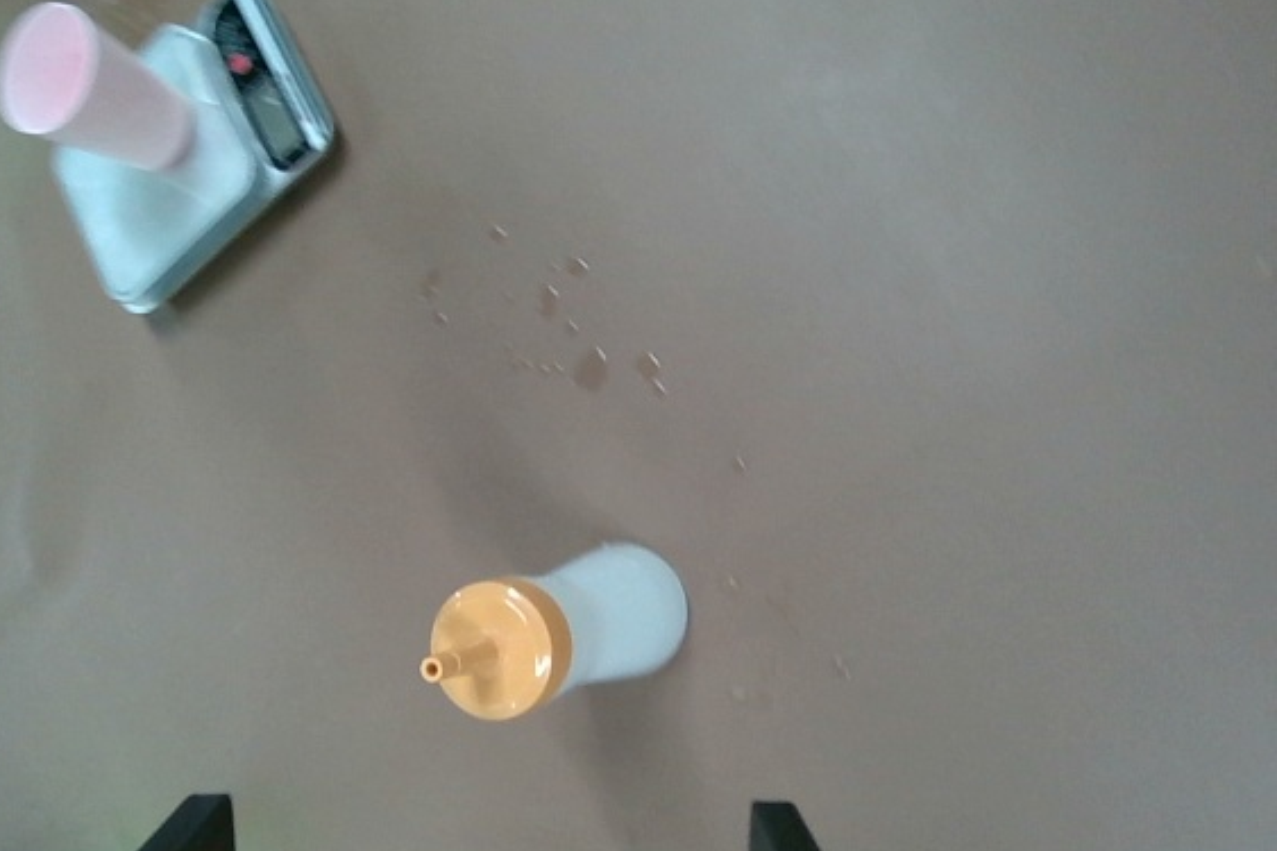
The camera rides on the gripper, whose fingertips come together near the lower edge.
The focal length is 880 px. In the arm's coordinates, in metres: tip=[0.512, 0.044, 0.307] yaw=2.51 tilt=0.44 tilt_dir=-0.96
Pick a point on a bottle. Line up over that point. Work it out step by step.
Bottle: at (513, 641)
Spot straight below the gripper: (779, 623)
Offset right in the picture: about -0.071 m
Offset up in the picture: about 0.010 m, ignoring height (the point only appears below the landing spot because of the viewpoint)
Picture right, in the arm's axes = (cos(yaw), sin(yaw)) = (cos(2.51), sin(2.51)) = (-0.807, 0.590)
Picture up, in the arm's axes = (-sin(yaw), cos(yaw)) = (-0.590, -0.807)
Move = offset right * picture right + offset up * picture up = -0.071 * (-0.807, 0.590) + 0.010 * (-0.590, -0.807) = (0.051, -0.050) m
Target = tip + move = (0.512, 0.044) + (0.051, -0.050) = (0.563, -0.006) m
Distance to move = sqrt(0.051^2 + (-0.050)^2) = 0.071 m
Lined up before the move (within 0.02 m)? 0.071 >= 0.02, so no
